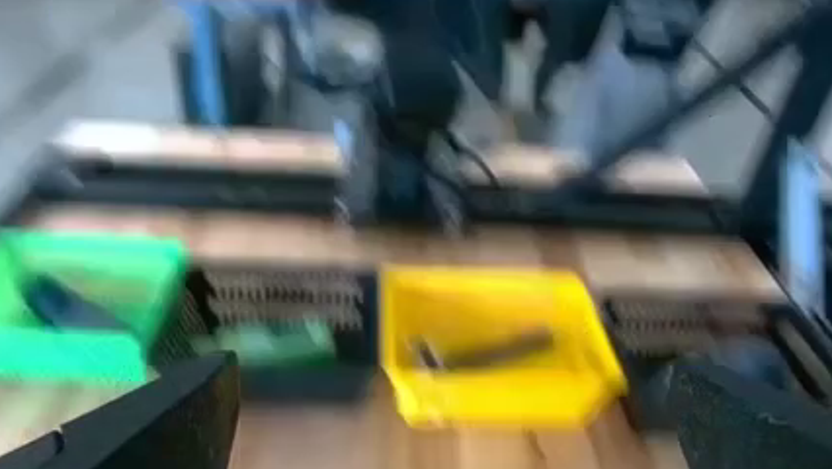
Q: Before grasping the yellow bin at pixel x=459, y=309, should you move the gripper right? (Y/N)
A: Y
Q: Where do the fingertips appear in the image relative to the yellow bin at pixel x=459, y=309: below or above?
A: below
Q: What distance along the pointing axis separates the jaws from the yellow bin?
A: 14.3 inches
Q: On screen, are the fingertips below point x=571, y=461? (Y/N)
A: N
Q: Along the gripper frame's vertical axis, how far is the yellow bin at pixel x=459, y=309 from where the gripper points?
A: down by 5.2 inches
